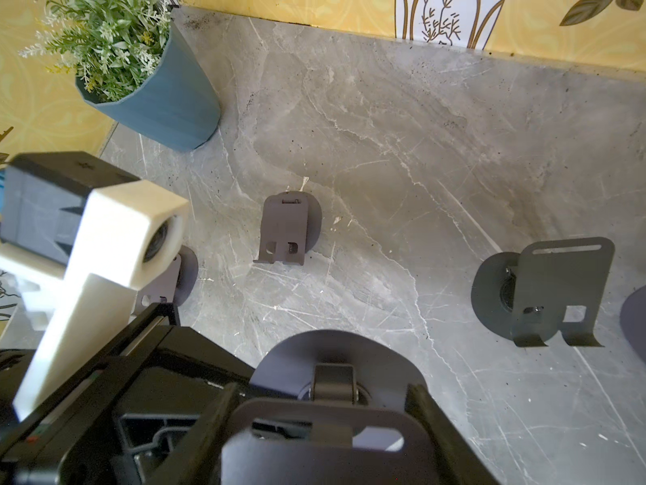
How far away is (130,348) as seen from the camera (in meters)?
0.123

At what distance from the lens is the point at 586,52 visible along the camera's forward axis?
1.060ft

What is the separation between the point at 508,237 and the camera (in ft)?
0.963

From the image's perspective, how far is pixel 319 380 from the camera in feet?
0.356

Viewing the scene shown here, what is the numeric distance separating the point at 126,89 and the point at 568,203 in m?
0.506

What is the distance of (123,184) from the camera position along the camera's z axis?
96 mm

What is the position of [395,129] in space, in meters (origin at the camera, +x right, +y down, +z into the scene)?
(0.092, -0.133, 0.348)

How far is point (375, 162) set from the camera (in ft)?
1.128

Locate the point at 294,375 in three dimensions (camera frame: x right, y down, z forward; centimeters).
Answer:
(-1.2, 5.3, 11.5)

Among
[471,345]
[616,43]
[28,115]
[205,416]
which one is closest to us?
[205,416]

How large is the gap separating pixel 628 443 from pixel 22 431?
16.02 inches

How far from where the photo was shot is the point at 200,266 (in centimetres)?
36.6

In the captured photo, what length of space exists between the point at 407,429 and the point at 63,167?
129mm

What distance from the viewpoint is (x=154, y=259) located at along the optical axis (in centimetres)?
10.0

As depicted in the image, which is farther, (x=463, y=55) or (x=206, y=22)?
(x=206, y=22)

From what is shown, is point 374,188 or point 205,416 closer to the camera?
point 205,416

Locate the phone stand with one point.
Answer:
(321, 414)

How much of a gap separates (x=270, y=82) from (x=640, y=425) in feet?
1.772
